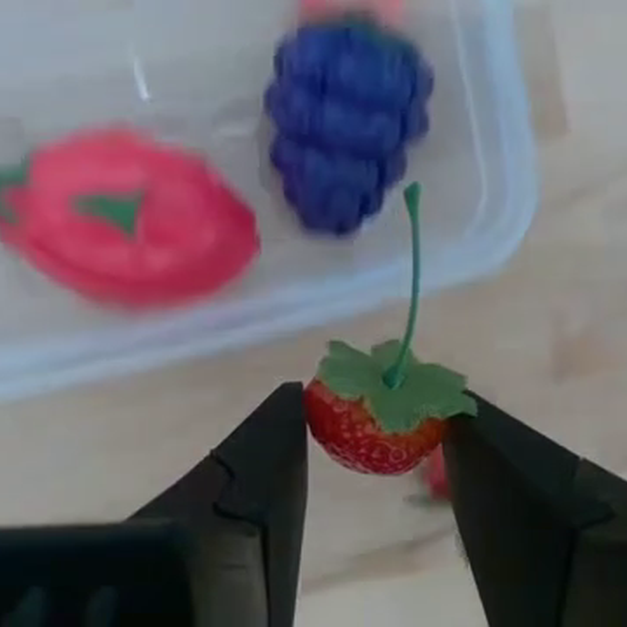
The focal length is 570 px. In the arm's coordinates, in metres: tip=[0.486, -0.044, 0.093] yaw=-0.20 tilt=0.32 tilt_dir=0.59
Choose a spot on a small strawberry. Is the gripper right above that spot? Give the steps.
Small strawberry: at (382, 399)
Going straight down, the gripper lands at: (386, 416)
Gap right in the picture ≈ -0.006 m
Gap up in the picture ≈ 0.008 m
Picture right, in the arm's axes = (cos(yaw), sin(yaw)) = (cos(-0.20), sin(-0.20)) = (0.980, -0.199)
Picture up, in the arm's axes = (-sin(yaw), cos(yaw)) = (0.199, 0.980)
Move = gap right × picture right + gap up × picture up = -0.006 × (0.980, -0.199) + 0.008 × (0.199, 0.980) = (-0.004, 0.009) m
Goal = tip + move = (0.486, -0.044) + (-0.004, 0.009) = (0.482, -0.035) m
Distance to move = √((-0.004)² + 0.009²) = 0.010 m
Lined up (within 0.02 m)? 0.010 < 0.02, so yes
